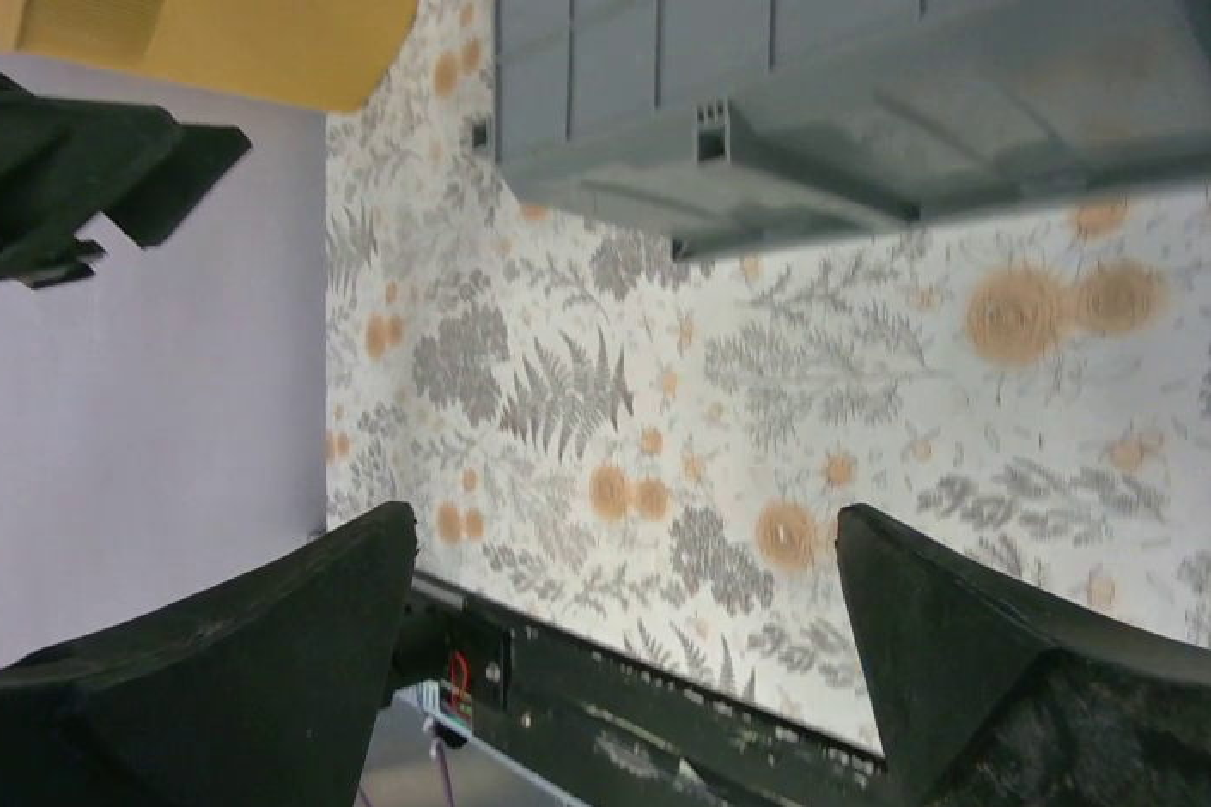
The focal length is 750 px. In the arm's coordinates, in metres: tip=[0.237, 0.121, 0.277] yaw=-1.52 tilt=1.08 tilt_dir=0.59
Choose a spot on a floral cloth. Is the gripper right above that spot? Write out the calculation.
Floral cloth: at (1048, 378)
Where the gripper would land: (1037, 450)
Error right in the picture ≈ 0.006 m
Error up in the picture ≈ 0.033 m
Picture right, in the arm's axes = (cos(yaw), sin(yaw)) = (cos(-1.52), sin(-1.52)) = (0.051, -0.999)
Picture up, in the arm's axes = (-sin(yaw), cos(yaw)) = (0.999, 0.051)
Move = error right × picture right + error up × picture up = 0.006 × (0.051, -0.999) + 0.033 × (0.999, 0.051) = (0.033, -0.004) m
Goal = tip + move = (0.237, 0.121) + (0.033, -0.004) = (0.270, 0.117) m
Length of the move = √(0.033² + (-0.004)²) = 0.033 m
Lined up (within 0.02 m)? 0.033 ≥ 0.02, so no
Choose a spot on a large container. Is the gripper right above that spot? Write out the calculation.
Large container: at (730, 124)
Where the gripper would land: (1037, 450)
Error right in the picture ≈ -0.051 m
Error up in the picture ≈ 0.120 m
Picture right, in the arm's axes = (cos(yaw), sin(yaw)) = (cos(-1.52), sin(-1.52)) = (0.051, -0.999)
Picture up, in the arm's axes = (-sin(yaw), cos(yaw)) = (0.999, 0.051)
Move = error right × picture right + error up × picture up = -0.051 × (0.051, -0.999) + 0.120 × (0.999, 0.051) = (0.117, 0.057) m
Goal = tip + move = (0.237, 0.121) + (0.117, 0.057) = (0.354, 0.178) m
Length of the move = √(0.117² + 0.057²) = 0.130 m
Lined up (within 0.02 m)? 0.130 ≥ 0.02, so no
